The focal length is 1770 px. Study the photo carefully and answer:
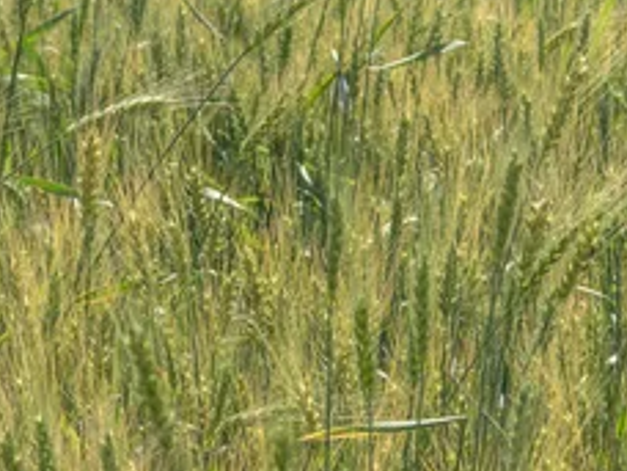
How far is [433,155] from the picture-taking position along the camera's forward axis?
2.00 metres

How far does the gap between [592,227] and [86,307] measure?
602mm

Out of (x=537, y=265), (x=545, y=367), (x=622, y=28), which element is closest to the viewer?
(x=537, y=265)

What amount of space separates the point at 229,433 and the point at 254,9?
1085mm

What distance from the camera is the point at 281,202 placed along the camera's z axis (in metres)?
2.04

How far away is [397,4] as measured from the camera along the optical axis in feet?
7.66

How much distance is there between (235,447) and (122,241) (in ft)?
1.31

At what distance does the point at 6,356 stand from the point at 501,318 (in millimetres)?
493

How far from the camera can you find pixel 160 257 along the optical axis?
180 cm

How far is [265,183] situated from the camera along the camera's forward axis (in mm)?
2023

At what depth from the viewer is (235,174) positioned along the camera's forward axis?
2077 mm

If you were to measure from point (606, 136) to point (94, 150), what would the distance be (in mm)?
927

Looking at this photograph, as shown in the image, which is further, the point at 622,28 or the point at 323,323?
the point at 622,28

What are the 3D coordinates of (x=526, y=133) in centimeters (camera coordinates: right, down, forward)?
(19, -9, 159)

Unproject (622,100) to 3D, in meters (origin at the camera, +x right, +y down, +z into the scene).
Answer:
(0.36, -0.16, 2.02)

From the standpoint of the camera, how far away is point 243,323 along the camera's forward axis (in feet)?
5.20

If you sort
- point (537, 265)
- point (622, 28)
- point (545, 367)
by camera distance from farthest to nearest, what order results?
point (622, 28) > point (545, 367) > point (537, 265)

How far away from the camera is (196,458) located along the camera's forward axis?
56.5 inches

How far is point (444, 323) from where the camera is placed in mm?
1507

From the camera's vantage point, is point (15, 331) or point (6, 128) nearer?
point (15, 331)

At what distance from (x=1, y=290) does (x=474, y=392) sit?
1.59 feet

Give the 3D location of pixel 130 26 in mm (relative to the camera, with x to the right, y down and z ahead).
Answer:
(-243, -279, 2362)
